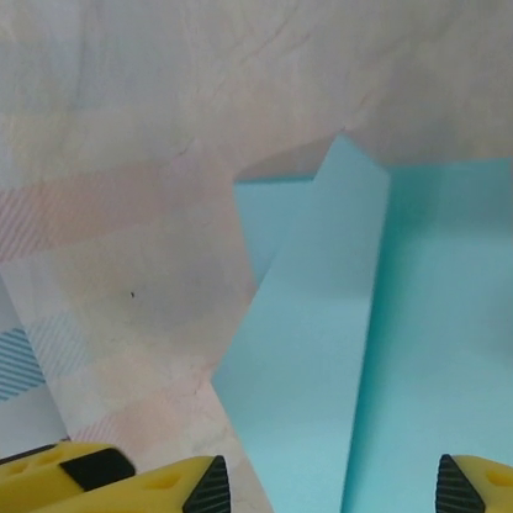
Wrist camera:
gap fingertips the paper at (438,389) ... 5 centimeters
